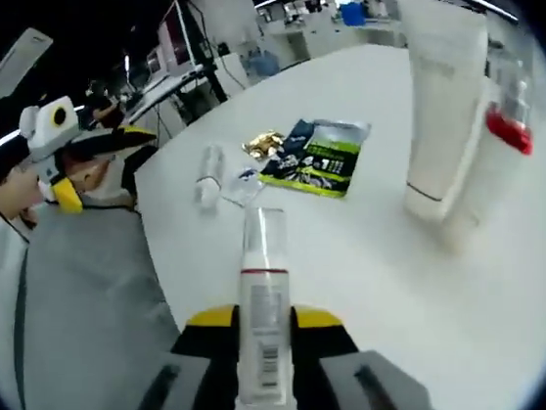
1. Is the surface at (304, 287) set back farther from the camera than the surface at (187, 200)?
no
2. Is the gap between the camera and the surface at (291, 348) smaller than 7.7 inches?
yes
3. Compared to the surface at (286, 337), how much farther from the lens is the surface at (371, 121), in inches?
Something like 7.5 inches.
